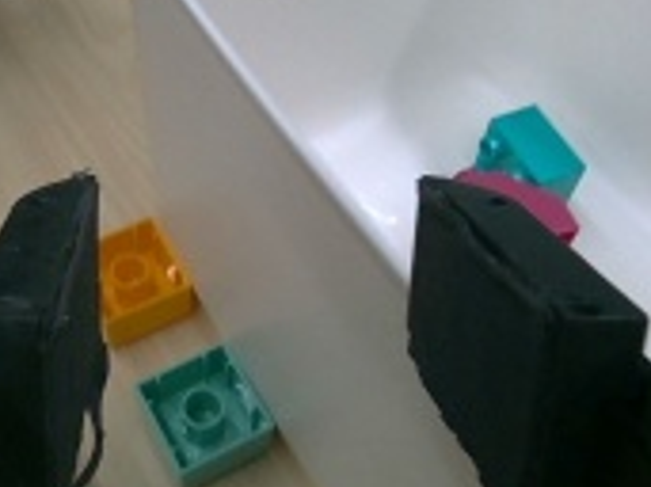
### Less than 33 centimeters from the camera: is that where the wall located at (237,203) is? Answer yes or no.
yes

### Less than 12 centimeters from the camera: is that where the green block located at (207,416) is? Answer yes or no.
no

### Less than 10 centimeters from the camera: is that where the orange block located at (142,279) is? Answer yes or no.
no

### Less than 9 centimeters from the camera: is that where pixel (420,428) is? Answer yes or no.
no

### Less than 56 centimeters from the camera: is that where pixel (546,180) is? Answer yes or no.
yes

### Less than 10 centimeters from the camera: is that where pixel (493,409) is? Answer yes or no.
yes

